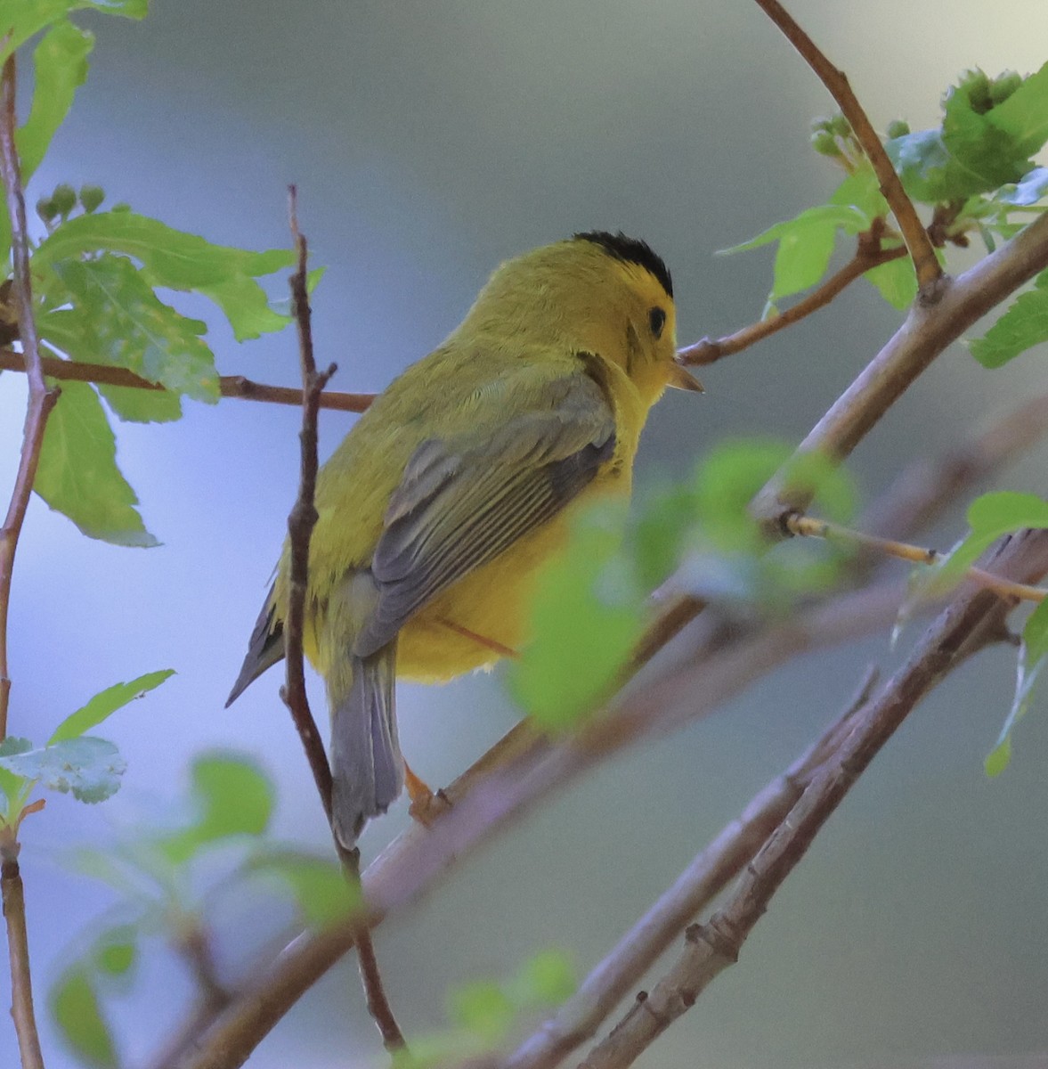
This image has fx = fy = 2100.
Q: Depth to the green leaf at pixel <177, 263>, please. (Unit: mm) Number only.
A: 309
